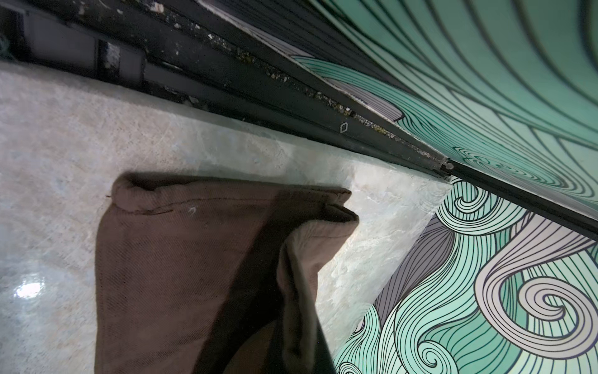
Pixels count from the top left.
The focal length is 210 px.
(1) distance from point [112, 220] to point [76, 54]?
A. 8.0 centimetres
B. 4.0 centimetres
C. 5.7 centimetres
Solution: A
(2) How much extra distance from the camera does point [391, 311] have compared with point [112, 220]?
A. 52.4 centimetres
B. 100.0 centimetres
C. 27.4 centimetres
D. 14.4 centimetres
Solution: A
(3) the depth at point [76, 54]?
A. 9.7 centimetres
B. 4.6 centimetres
C. 2.2 centimetres
Solution: A
(4) What distance is point [522, 300] from the camera at?
A. 44.7 centimetres
B. 25.1 centimetres
Solution: A
(5) So which is further, point [69, 247] or point [426, 125]?
A. point [69, 247]
B. point [426, 125]
Solution: B
(6) Range to point [378, 326]?
A. 13.8 centimetres
B. 67.4 centimetres
C. 23.4 centimetres
D. 39.7 centimetres
Solution: B
